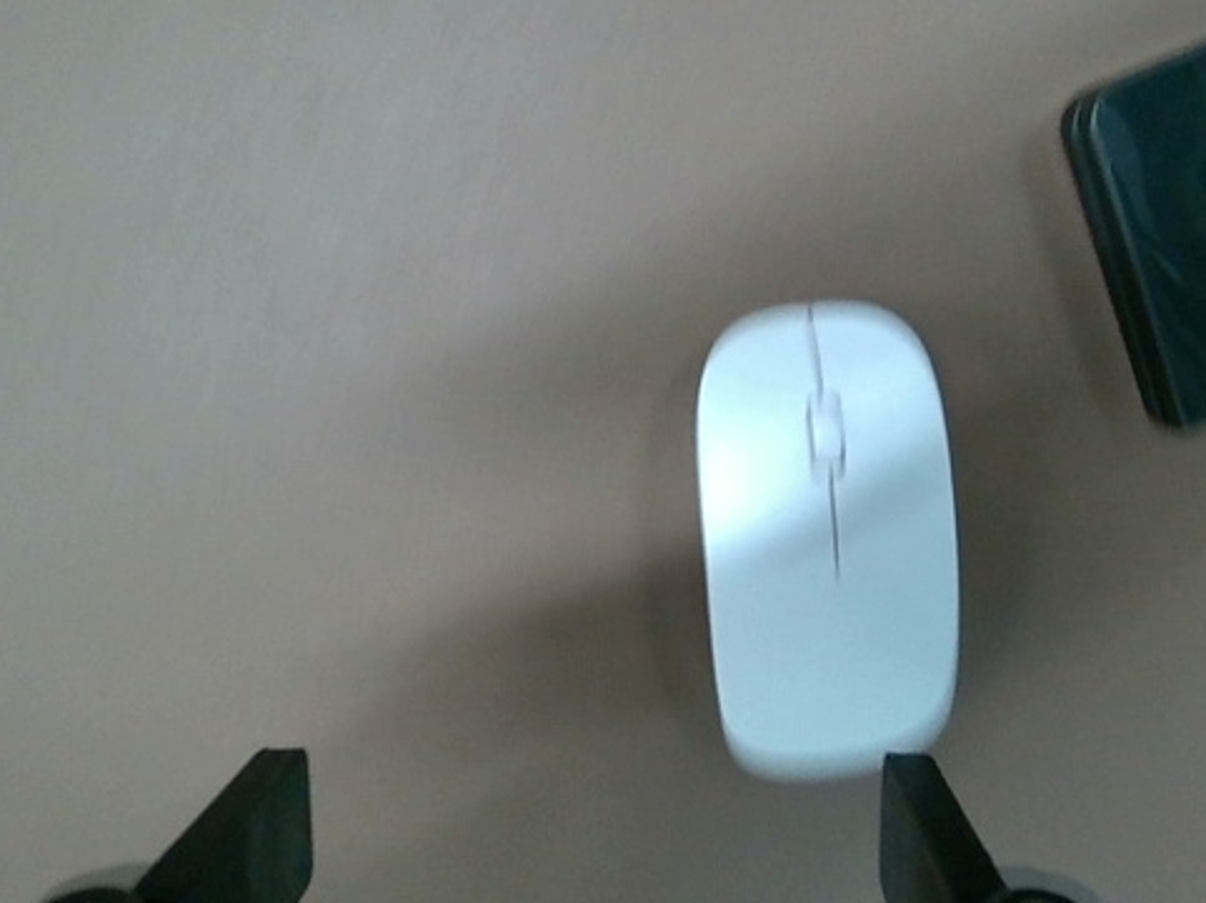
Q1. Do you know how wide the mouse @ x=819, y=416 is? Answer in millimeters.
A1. 53 millimeters

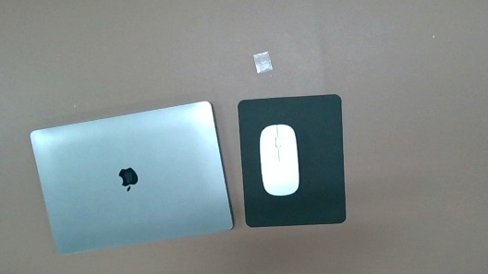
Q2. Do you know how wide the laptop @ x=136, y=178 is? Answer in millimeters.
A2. 210 millimeters

